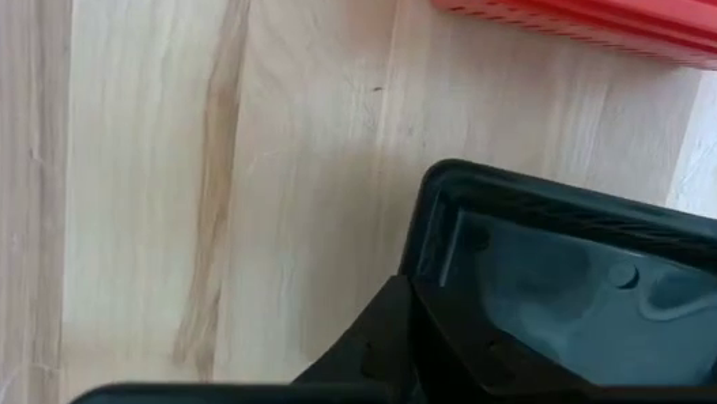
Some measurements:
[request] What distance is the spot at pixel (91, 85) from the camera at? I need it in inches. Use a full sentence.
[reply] The camera sees the spot at pixel (91, 85) at a depth of 5.0in.
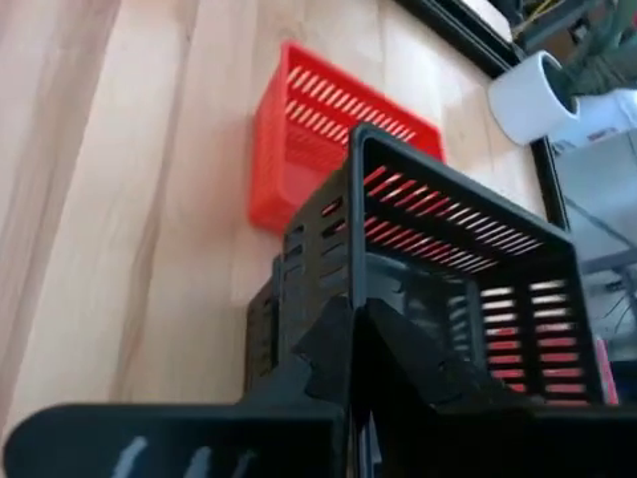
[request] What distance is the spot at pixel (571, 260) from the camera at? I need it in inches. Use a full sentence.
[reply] The camera sees the spot at pixel (571, 260) at a depth of 7.9in.
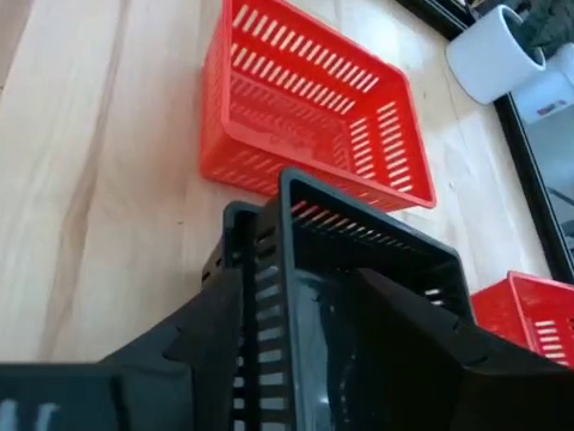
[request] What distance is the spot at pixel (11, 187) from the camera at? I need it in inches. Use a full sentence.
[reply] The camera sees the spot at pixel (11, 187) at a depth of 6.1in.
